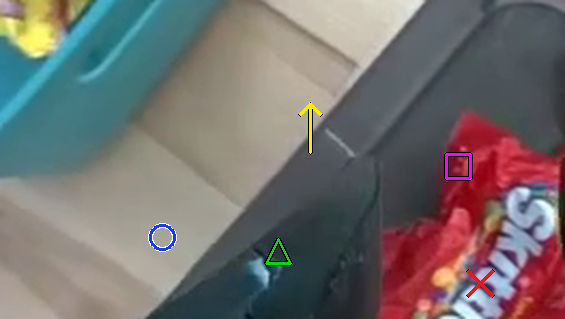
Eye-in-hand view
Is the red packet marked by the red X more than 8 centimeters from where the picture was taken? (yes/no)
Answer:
yes
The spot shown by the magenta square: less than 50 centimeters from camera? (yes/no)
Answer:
yes
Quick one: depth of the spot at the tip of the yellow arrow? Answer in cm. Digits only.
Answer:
22.3
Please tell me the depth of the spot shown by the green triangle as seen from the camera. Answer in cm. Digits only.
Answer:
7.6
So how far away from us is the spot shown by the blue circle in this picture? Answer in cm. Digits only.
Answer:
22.3
